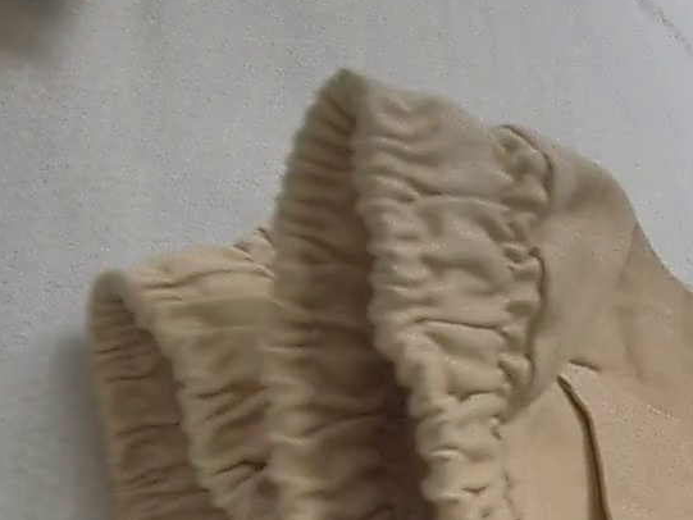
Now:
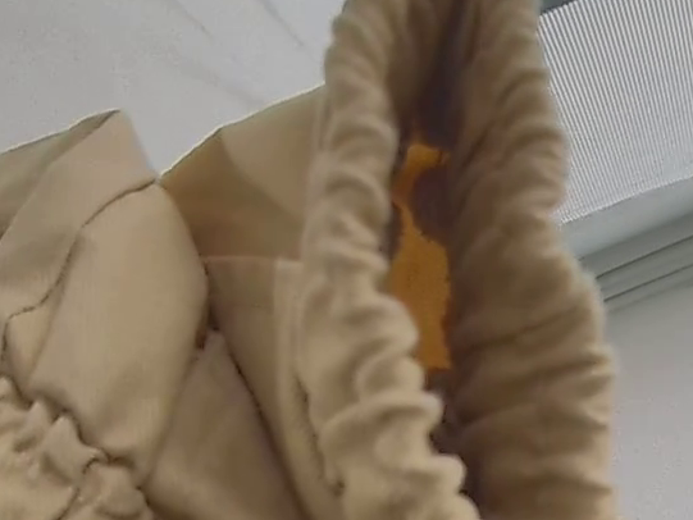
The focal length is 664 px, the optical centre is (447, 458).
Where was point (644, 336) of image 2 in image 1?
out of view
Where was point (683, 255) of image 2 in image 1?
out of view
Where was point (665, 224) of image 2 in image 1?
out of view
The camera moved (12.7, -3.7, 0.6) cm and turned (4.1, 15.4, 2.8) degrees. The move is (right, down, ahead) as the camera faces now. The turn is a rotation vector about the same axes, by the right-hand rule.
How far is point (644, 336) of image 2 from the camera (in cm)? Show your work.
Same point in image 1: out of view, so can't triangulate
Depth by eye ≈ 200.8 cm
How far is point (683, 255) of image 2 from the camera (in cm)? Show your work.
Same point in image 1: out of view, so can't triangulate
Depth by eye ≈ 185.4 cm
